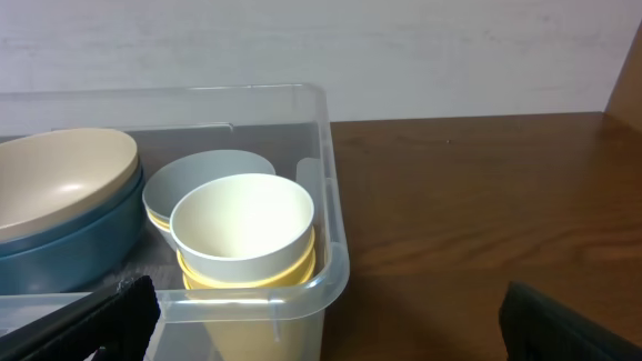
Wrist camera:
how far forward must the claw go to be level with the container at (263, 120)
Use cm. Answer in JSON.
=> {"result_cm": 29.9}
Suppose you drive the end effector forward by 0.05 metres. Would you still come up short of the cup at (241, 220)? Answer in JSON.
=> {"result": true}
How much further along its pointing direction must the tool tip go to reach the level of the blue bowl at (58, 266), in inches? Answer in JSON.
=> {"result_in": 5.8}
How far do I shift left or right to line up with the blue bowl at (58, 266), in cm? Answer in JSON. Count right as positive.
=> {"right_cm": -20.5}
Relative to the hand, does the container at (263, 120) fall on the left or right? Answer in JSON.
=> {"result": "left"}
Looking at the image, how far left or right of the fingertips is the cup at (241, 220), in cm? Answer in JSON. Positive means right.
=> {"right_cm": -5.2}
